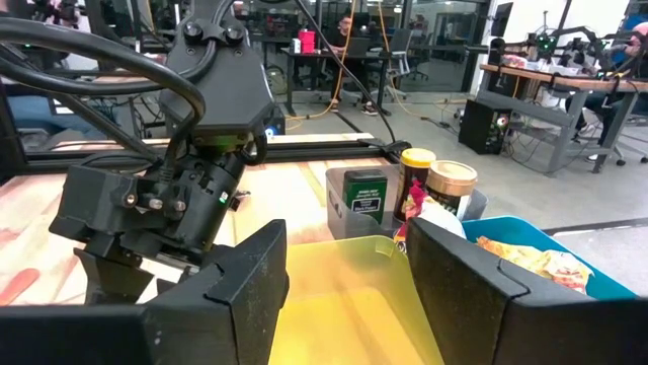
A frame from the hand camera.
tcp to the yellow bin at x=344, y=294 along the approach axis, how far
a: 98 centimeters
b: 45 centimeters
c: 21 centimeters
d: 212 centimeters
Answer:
c
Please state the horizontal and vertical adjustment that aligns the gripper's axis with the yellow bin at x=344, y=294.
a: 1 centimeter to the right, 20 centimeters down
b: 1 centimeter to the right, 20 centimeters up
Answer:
a
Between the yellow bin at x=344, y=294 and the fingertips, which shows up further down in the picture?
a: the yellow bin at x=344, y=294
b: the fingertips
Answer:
a
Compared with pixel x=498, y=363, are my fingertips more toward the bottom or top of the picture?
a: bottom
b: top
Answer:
b
